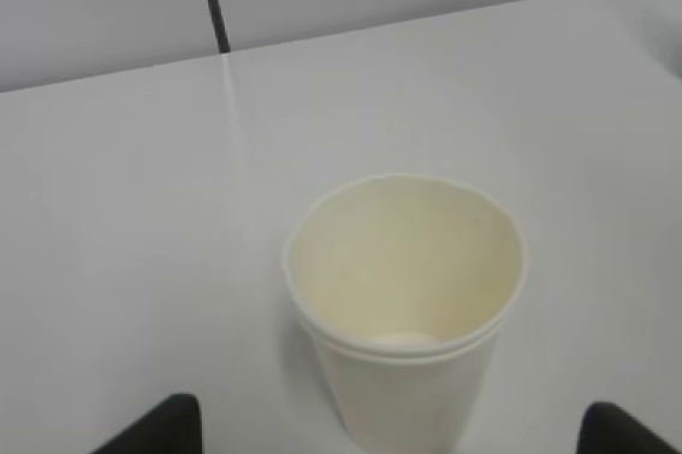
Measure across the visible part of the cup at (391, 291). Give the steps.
True size ≈ 8.8 cm
Opposite edges: (342, 417), (437, 179)
Apparent size = sqrt((437 - 342)^2 + (417 - 179)^2) = 256 px
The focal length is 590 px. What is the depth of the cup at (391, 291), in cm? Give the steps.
Depth = focal length * true size / apparent size = 590 * 8.8 / 256 = 20.3 cm
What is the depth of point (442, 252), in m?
0.21
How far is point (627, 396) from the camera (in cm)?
22.8
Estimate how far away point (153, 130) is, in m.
0.37
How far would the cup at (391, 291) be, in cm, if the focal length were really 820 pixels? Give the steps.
Depth = focal length * true size / apparent size = 820 * 8.8 / 256 = 28.2 cm
